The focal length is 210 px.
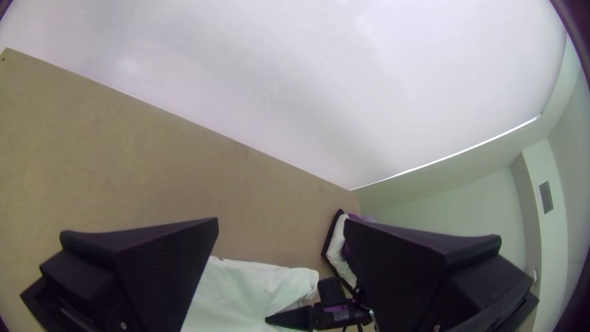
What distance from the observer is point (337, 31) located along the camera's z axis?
32.8cm

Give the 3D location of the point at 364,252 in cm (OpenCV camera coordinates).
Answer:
(3.9, 3.7, 8.6)

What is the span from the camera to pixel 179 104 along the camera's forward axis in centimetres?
46.0

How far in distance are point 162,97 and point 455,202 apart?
2171mm

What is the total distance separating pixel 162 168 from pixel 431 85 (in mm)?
661

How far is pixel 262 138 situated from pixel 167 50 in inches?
15.15

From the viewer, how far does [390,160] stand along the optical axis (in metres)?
0.862

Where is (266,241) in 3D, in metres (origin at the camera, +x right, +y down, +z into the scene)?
(-0.028, 0.145, 0.414)

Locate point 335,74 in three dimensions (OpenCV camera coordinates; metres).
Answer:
(0.125, -0.214, 0.431)

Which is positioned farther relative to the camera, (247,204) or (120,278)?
(247,204)

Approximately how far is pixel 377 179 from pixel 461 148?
0.520 meters

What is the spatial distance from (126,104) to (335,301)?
0.479 m

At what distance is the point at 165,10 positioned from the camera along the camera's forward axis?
24.4 cm

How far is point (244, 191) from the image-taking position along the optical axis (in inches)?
16.33

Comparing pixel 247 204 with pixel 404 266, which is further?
pixel 247 204

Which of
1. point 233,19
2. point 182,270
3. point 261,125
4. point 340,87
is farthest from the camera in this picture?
point 261,125

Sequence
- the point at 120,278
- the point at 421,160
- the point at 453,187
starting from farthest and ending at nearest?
the point at 453,187, the point at 421,160, the point at 120,278

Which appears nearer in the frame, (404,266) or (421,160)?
(404,266)

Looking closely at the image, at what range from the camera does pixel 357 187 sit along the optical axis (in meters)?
1.160

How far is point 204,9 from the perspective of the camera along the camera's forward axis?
0.264 meters

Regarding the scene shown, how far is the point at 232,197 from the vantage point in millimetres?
387

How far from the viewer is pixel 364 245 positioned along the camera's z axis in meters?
0.087

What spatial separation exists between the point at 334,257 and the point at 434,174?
1.053 meters
